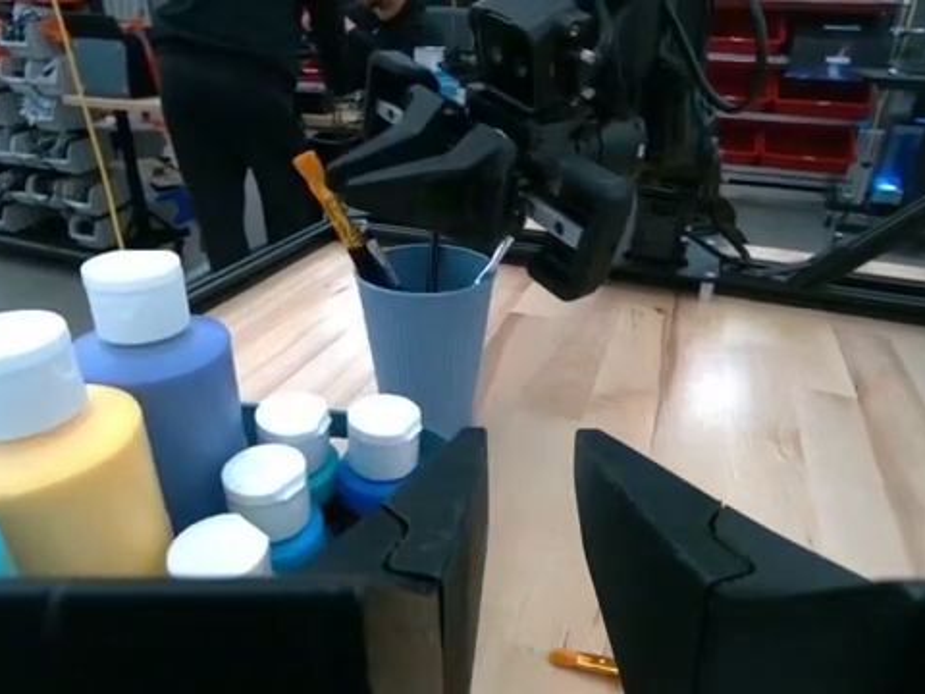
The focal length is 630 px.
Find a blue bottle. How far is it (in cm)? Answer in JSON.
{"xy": [157, 349], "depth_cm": 19.3}
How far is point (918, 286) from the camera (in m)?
0.605
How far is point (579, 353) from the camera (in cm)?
50.1
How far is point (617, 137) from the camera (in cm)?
36.5
